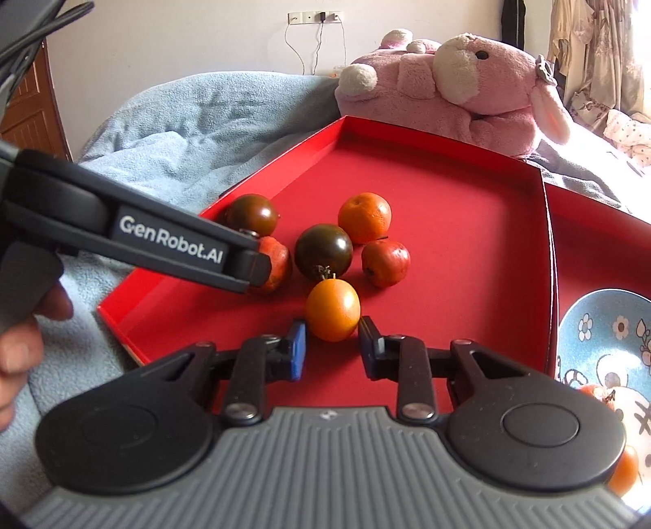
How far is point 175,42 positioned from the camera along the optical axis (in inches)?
57.84

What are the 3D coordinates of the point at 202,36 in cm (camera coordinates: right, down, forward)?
(-84.6, -141.6, 149.0)

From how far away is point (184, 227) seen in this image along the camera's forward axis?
81mm

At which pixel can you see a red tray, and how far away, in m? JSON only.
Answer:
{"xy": [468, 211], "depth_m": 0.249}

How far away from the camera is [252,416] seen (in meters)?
0.055

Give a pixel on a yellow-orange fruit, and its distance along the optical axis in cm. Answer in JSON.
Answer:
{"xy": [333, 310], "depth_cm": 13.6}

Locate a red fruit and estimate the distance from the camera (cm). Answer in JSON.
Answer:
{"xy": [384, 262], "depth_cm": 18.3}

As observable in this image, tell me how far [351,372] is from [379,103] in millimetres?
392

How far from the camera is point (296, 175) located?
0.970ft

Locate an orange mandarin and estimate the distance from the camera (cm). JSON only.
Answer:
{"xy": [364, 217], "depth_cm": 20.7}

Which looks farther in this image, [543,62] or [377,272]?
[543,62]

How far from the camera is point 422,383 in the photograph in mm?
68

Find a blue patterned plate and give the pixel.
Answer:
(610,346)

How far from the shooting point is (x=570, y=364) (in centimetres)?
15.5

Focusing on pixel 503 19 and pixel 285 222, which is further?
pixel 503 19

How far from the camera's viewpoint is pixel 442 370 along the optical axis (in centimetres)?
9.1

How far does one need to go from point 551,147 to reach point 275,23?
1.857 m

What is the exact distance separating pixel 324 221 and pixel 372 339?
0.150 metres

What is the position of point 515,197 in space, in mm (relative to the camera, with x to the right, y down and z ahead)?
(187, -54, 263)

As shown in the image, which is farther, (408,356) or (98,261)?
(98,261)

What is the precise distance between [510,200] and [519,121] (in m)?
0.225

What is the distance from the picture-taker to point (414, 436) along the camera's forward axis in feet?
0.159
